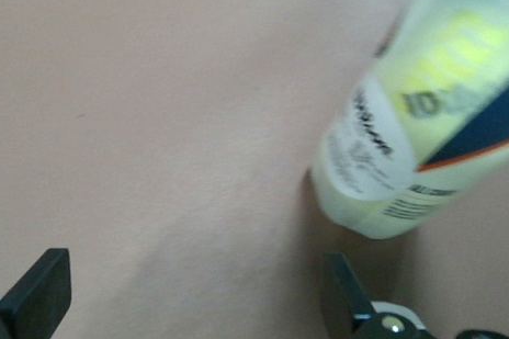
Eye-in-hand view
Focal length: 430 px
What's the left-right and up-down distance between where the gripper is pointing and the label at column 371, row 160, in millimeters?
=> 82 millimetres to the right, then 37 millimetres up
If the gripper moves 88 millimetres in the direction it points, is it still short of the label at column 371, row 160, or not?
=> No
